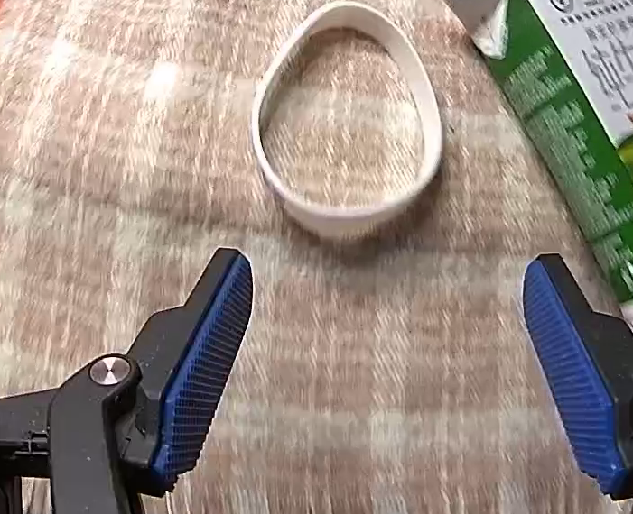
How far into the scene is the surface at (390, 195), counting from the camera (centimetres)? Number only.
16.7
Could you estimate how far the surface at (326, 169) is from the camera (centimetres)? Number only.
16.6
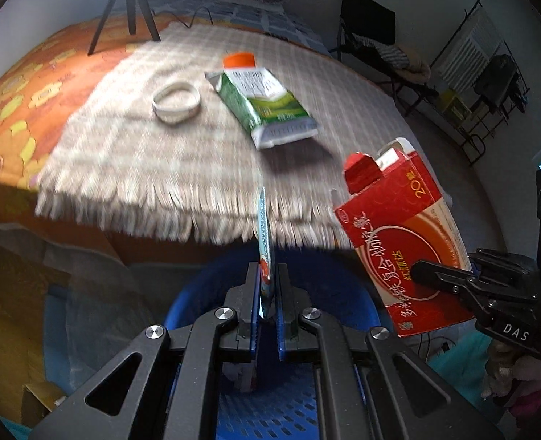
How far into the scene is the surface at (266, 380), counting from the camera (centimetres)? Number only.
35.4
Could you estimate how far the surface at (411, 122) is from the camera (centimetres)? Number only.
149.9
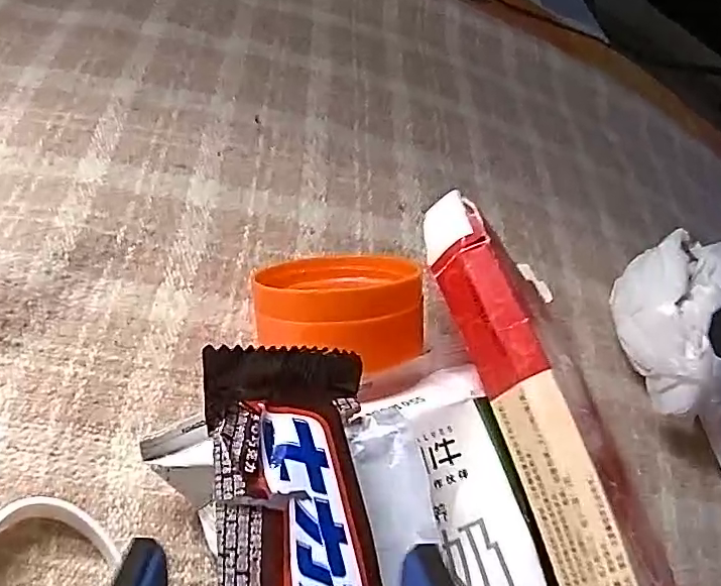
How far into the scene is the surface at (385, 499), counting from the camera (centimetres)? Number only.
13.5
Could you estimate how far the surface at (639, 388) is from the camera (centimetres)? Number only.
24.6
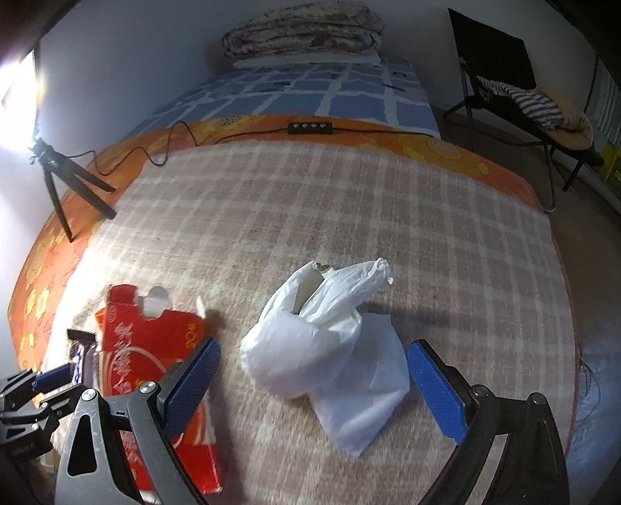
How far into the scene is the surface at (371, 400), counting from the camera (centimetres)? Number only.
13.2
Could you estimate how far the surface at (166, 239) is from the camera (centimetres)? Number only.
22.8
